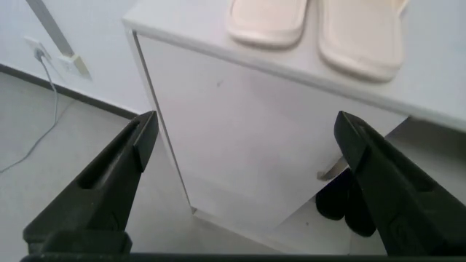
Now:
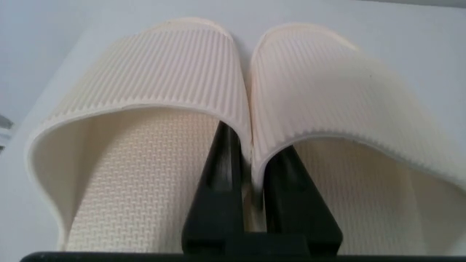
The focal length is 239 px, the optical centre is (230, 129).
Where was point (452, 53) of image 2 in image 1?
out of view
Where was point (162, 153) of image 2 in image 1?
out of view
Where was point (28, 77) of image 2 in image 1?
out of view
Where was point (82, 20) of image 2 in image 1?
out of view
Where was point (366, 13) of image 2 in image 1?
out of view
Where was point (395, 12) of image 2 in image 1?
out of view
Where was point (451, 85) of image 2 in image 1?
out of view
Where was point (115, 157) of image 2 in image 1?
out of view
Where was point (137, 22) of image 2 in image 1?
out of view
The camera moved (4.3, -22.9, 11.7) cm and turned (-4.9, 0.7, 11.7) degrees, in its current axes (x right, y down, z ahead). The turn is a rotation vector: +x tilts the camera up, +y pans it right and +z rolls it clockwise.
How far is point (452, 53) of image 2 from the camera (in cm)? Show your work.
Match in image 1: out of view, so can't triangulate
Depth by eye ~ 19.5 cm
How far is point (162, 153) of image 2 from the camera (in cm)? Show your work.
Match in image 1: out of view, so can't triangulate
Depth by eye ~ 13.5 cm
